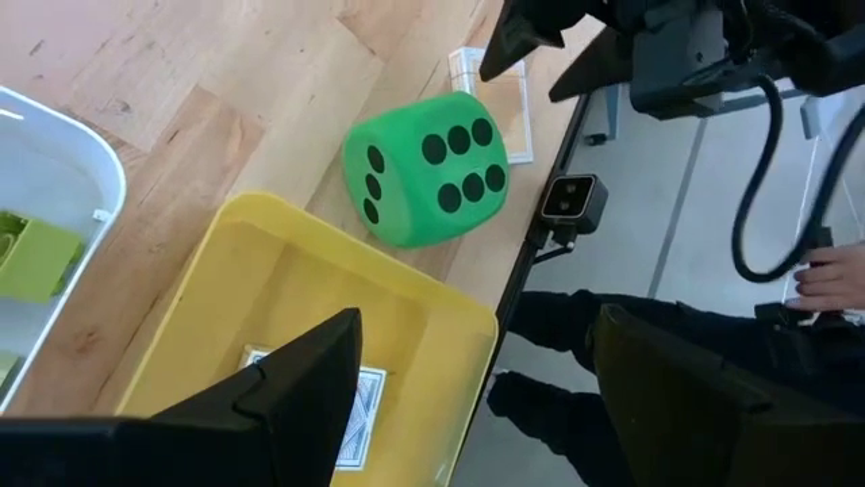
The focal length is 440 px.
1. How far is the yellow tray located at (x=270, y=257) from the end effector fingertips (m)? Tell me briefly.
approx 0.193m
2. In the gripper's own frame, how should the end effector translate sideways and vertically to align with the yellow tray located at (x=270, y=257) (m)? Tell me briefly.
Shift 0.112m left and 0.042m down.
